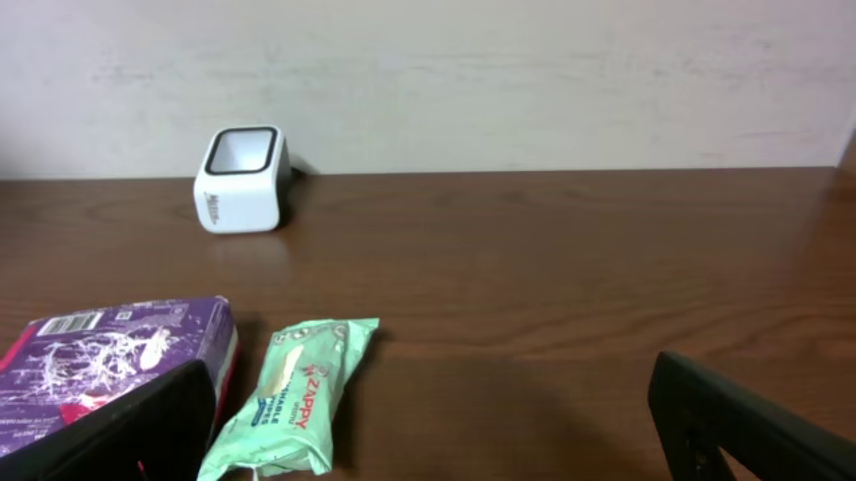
When the purple foil snack packet @ [84, 354] is spotted after the pale teal soft pouch during a straight side-to-side glance across the photo, toward which side, left or right, is the glance moving? left
To move the pale teal soft pouch away from the middle of the image, do I slide it right or left? left
If this photo were mirrored left to right, would the purple foil snack packet @ [84, 354] end up on the right half? yes
Judged from the camera's view, is the sentence 'the white rounded barcode scanner is not on the gripper's left' true or false? false
If the gripper swept sideways toward the white rounded barcode scanner, which of its sides, right or left, would the gripper reach first, as seen from the camera? right
Ranked by vertical place in the image, with rank 1 nearest the top edge, which of the pale teal soft pouch or the white rounded barcode scanner has the lower-numbered rank? the white rounded barcode scanner
